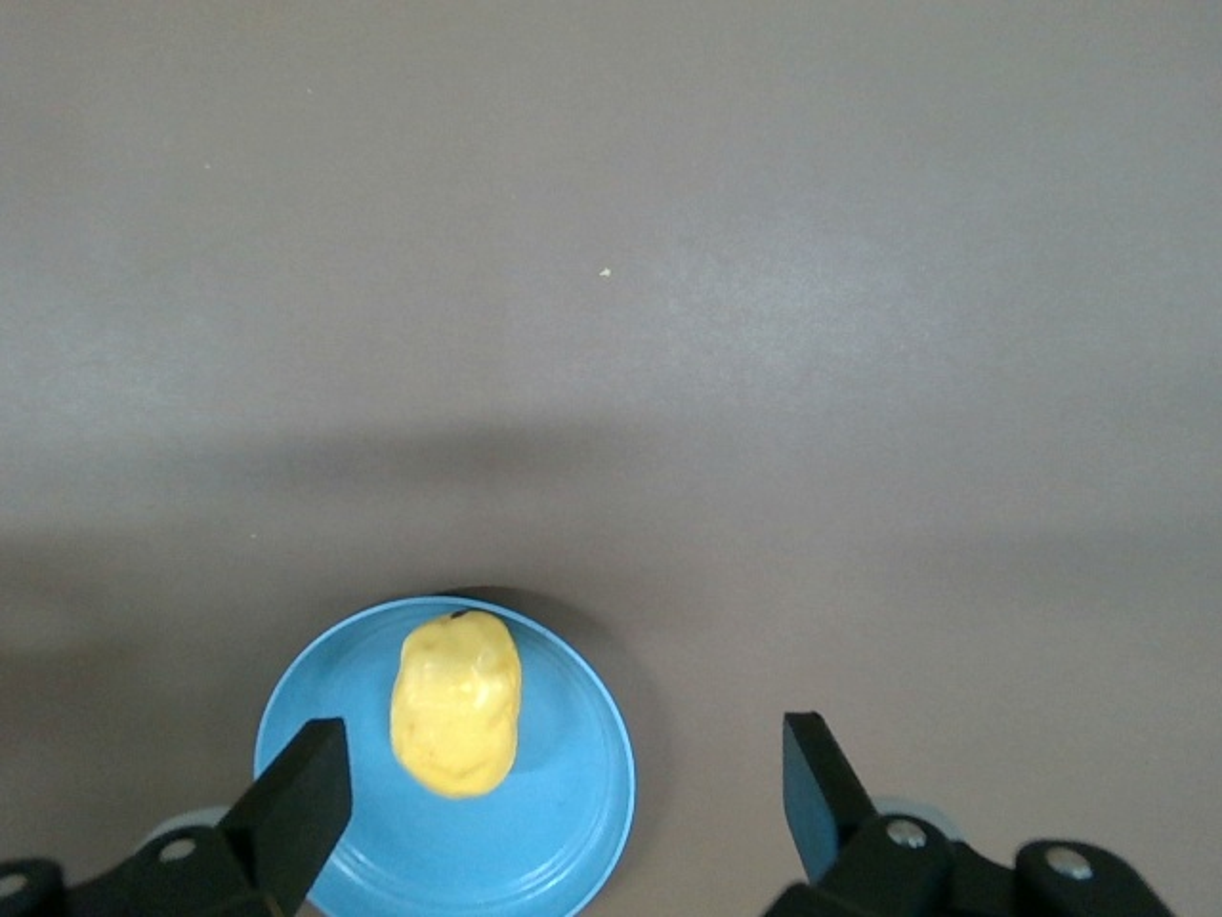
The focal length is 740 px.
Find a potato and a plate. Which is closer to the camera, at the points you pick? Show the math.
Potato: at (461, 705), depth: about 33.8 cm
Plate: at (575, 805), depth: about 39.1 cm
Compare the depths: 33.8 < 39.1
Closer to the camera: potato
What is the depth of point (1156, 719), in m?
0.384
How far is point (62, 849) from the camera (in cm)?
41.2
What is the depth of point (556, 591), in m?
0.387
